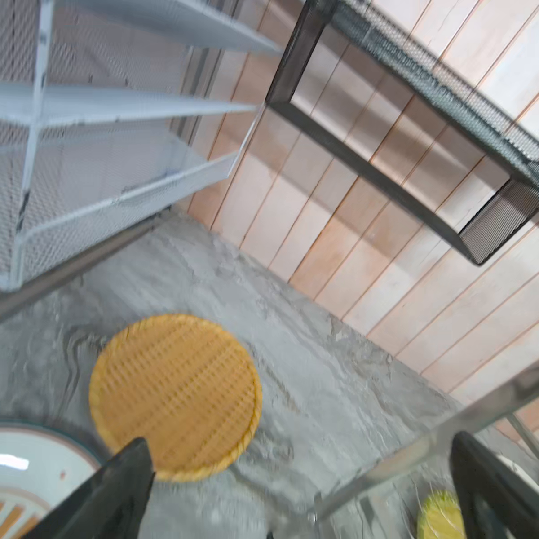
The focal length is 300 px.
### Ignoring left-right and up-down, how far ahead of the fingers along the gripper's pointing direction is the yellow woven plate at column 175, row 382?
192 millimeters

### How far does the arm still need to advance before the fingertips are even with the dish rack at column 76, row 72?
271 millimeters

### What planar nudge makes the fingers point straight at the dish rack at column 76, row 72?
left: 202 millimeters / up: 122 millimeters

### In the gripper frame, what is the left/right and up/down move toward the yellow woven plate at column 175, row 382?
left: 134 millimeters / down: 159 millimeters

